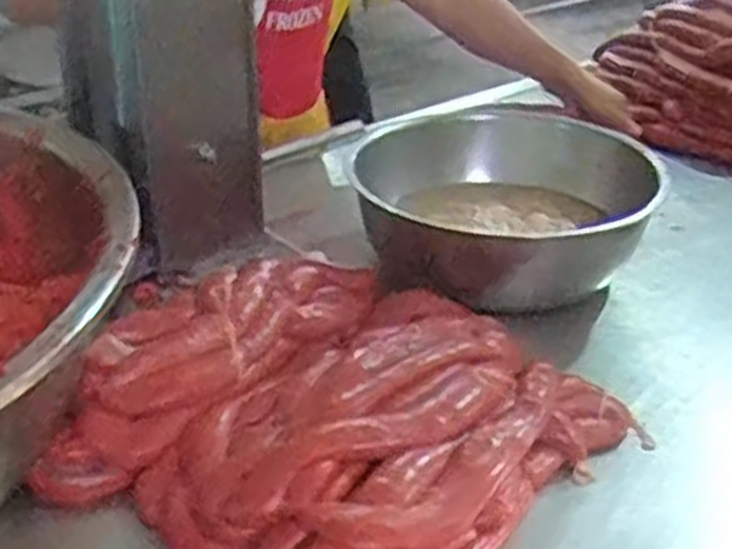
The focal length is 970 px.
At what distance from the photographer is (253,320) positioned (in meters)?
0.857

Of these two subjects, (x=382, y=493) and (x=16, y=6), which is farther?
(x=16, y=6)

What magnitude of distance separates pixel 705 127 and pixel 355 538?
37.75 inches

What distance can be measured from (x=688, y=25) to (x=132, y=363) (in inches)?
41.85

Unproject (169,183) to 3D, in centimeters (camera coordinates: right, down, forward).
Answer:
(-19.9, -9.2, 97.6)

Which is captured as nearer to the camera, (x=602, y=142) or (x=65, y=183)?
(x=65, y=183)

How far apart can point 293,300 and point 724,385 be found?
1.373 ft

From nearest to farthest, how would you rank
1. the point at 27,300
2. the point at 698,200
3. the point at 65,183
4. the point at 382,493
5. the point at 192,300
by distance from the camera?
the point at 382,493 → the point at 27,300 → the point at 192,300 → the point at 65,183 → the point at 698,200

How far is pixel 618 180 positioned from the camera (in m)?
1.131

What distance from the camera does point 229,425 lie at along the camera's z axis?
0.782m

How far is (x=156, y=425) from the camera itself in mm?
777

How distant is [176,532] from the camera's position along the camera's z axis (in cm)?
70.7

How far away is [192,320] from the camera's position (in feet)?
2.708

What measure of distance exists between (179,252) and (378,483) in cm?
41.8

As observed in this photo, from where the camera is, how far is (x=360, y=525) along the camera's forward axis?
0.650m

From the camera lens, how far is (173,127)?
0.948 m

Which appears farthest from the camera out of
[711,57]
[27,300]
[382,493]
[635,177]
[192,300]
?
[711,57]

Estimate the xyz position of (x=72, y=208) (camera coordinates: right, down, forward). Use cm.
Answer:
(-29.6, -6.7, 97.1)

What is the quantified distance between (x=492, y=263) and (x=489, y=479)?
0.910 ft

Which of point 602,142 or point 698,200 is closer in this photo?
point 602,142

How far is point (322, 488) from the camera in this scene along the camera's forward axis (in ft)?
2.223

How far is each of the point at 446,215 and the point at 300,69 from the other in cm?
34.8

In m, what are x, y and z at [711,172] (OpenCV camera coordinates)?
(0.472, -0.140, 1.345)
